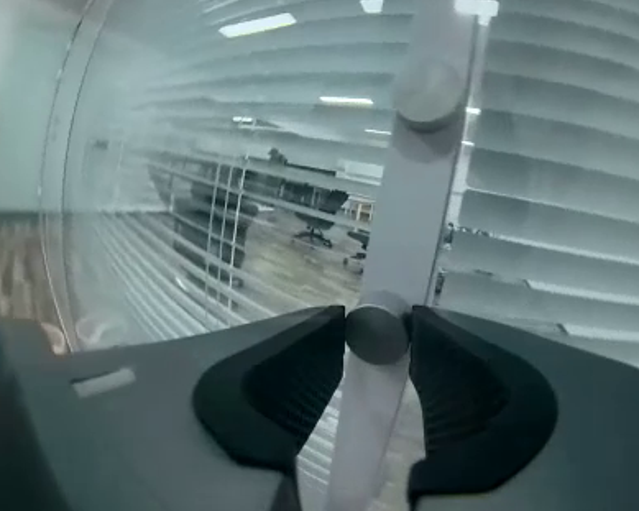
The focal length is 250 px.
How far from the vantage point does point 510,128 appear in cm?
8.7

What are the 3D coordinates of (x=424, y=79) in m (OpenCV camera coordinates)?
(0.045, -0.079, 0.086)

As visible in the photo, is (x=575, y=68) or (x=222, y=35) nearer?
(x=575, y=68)

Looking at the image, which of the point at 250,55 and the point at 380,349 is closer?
the point at 380,349

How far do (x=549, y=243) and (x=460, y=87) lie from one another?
0.090 meters

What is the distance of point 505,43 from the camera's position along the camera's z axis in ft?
0.244

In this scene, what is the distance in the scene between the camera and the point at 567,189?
3.11 inches

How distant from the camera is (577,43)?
0.169ft

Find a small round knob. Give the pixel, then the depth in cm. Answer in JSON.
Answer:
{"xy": [378, 334], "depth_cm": 11.6}

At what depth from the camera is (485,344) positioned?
0.067m

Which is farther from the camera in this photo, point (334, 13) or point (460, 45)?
point (334, 13)

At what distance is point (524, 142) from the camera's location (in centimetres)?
8.5

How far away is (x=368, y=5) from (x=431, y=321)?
18.9 centimetres

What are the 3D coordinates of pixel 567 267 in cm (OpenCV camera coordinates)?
(12.1, 1.4, 8.7)

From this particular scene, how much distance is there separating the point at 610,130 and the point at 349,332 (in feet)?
0.548

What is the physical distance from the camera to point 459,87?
0.258ft

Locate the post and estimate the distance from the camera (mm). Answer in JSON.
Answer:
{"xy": [445, 28], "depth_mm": 81}

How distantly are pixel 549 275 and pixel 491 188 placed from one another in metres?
0.056

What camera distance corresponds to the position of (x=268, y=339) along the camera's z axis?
3.13 inches
